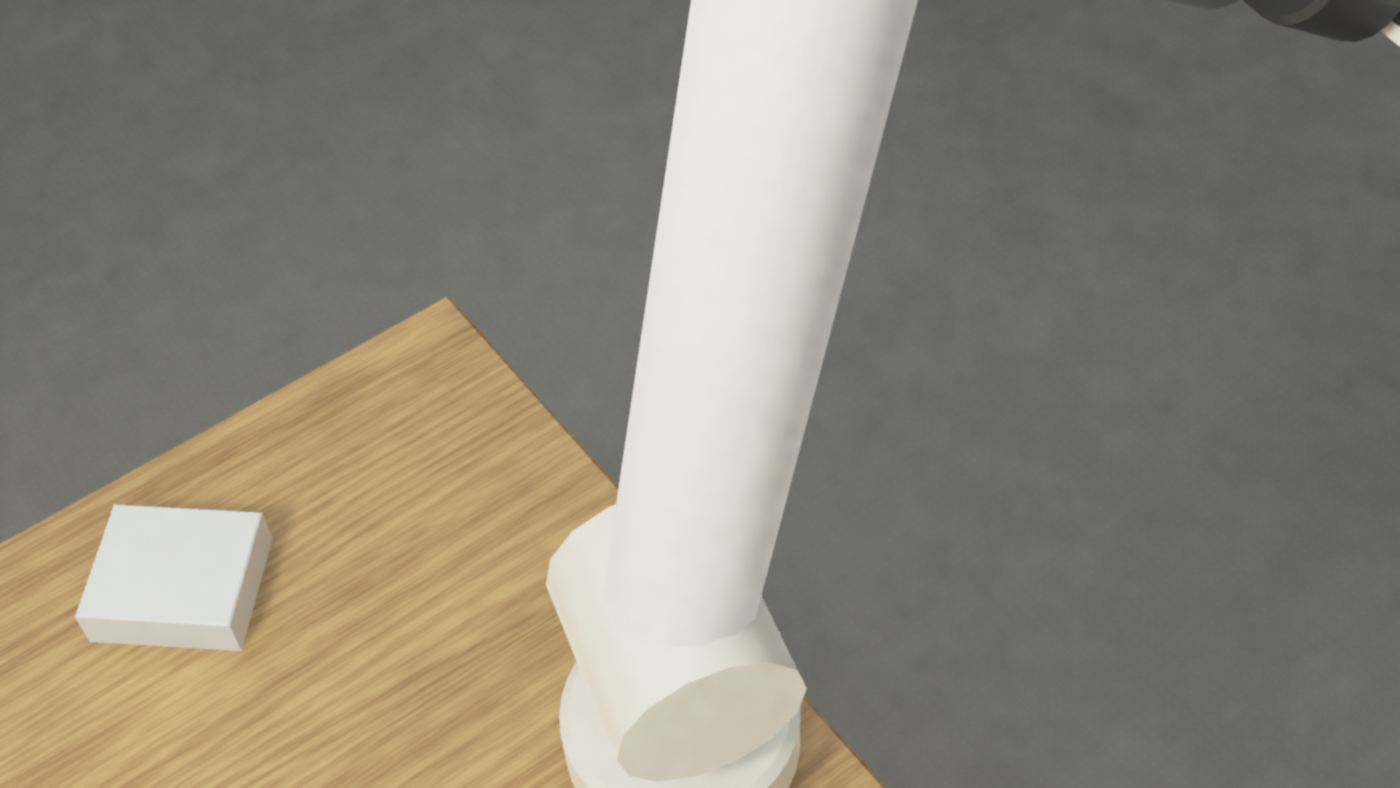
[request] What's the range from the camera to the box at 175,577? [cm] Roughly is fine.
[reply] 82 centimetres, roughly.
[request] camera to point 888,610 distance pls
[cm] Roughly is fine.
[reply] The depth is 162 centimetres.
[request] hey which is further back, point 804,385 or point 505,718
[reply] Point 505,718, it's more distant.
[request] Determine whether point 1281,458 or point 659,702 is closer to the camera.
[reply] Point 659,702 is the nearer one.
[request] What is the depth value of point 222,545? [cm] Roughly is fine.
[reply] 83 centimetres, roughly.
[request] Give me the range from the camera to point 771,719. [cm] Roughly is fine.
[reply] Roughly 70 centimetres from the viewpoint.
